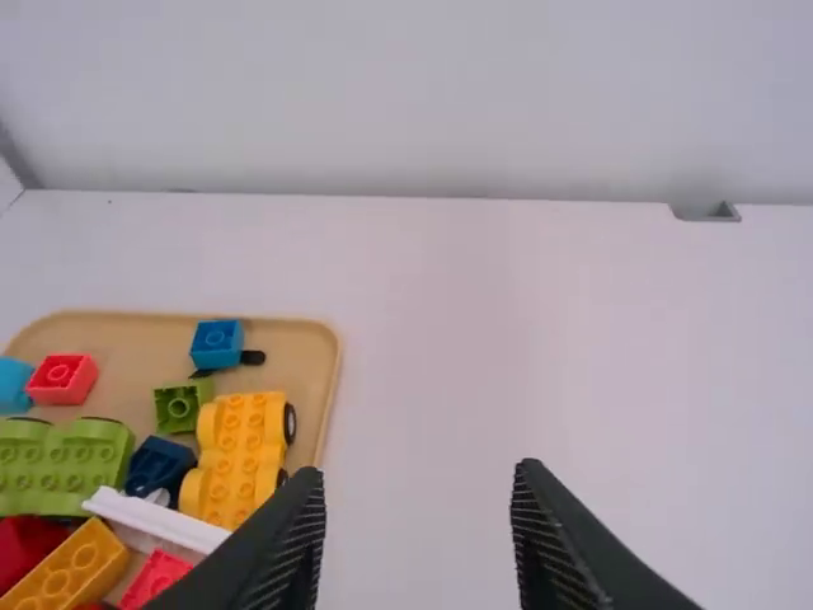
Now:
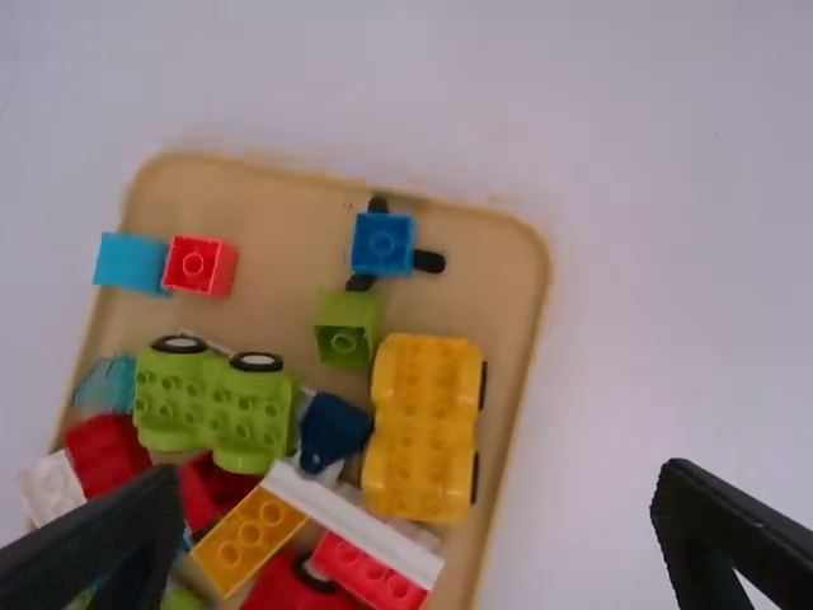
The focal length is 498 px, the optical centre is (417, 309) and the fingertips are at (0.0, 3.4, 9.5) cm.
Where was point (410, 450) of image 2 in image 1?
[227, 475]
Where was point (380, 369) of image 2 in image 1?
[204, 415]
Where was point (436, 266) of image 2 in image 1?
[258, 360]
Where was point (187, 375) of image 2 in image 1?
[27, 440]
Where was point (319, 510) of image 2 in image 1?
[133, 516]
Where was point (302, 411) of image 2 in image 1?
[133, 452]
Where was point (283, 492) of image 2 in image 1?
[102, 508]
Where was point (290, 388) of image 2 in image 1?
[126, 436]
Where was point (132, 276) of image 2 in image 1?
out of view
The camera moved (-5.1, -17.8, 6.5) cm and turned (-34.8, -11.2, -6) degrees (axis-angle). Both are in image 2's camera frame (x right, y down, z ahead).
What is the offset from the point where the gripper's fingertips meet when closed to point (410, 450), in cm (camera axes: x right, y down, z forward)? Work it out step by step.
Same point in image 1: (227, 475)
Lens distortion: small
With the camera's turn undone = (227, 475) rotated by (34.8, 11.2, 6) degrees = (335, 147)
Shift in y = 147 − 450 = -303 px
Pixels from centre = 147 − 309 = -162 px
Depth = (focal length × move down − pixels from centre × move ahead) ÷ shift = (498 × (-17.8) − (-162) × 6.5) ÷ (-303) = (-8864.4 − (-1053)) ÷ (-303) = -7811.4 ÷ (-303) = 25.8 cm
Right of the camera = (x − centre x) × depth ÷ focal length = (410 − 417) × 25.8 ÷ 498 = -0.4 cm
Down from the camera = (y − centre y) × depth ÷ focal length = (450 − 309) × 25.8 ÷ 498 = 7.3 cm
Offset = (right, down, depth) − fingertips = (-0.4, 7.3, 25.8) − (0.0, 3.4, 9.5) = (-0.4, 3.9, 16.3) cm
If I closed now, would that point be between the fingertips? no
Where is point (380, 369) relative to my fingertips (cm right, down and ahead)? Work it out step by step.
Same point in image 1: (204, 415)
Lens distortion: small
With the camera's turn undone = (204, 415) rotated by (34.8, 11.2, 6) degrees = (310, 84)
Shift in y = 84 − 369 = -285 px
Pixels from centre = 84 − 309 = -225 px
Depth = (focal length × move down − pixels from centre × move ahead) ÷ shift = (498 × (-17.8) − (-225) × 6.5) ÷ (-285) = (-8864.4 − (-1462.5)) ÷ (-285) = -7401.9 ÷ (-285) = 26.0 cm
Right of the camera = (x − centre x) × depth ÷ focal length = (380 − 417) × 26.0 ÷ 498 = -1.9 cm
Down from the camera = (y − centre y) × depth ÷ focal length = (369 − 309) × 26.0 ÷ 498 = 3.1 cm
Offset = (right, down, depth) − fingertips = (-1.9, 3.1, 26.0) − (0.0, 3.4, 9.5) = (-1.9, -0.3, 16.5) cm
If I closed now, would that point be between the fingertips? no
